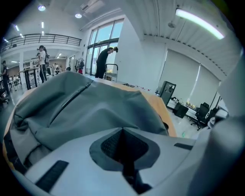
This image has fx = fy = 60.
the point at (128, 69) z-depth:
267 centimeters
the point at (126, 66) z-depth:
264 centimeters
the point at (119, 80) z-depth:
305 centimeters
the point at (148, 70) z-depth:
226 centimeters
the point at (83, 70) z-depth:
445 centimeters
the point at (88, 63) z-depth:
419 centimeters
